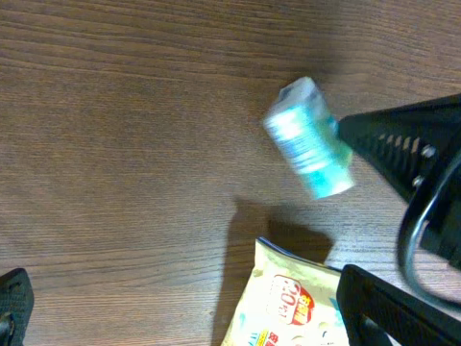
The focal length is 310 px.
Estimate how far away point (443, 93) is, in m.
0.273
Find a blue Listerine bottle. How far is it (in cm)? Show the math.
Location: (300, 124)
Edges: (281, 90), (339, 192)
Size in the image = sqrt((339 - 281)^2 + (192 - 90)^2) = 117 px
True size ≈ 8.8 cm
Depth = focal length * true size / size in the image = 310 * 8.8 / 117 = 23.3 cm
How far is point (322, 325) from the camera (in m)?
0.234
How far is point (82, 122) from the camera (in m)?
0.225
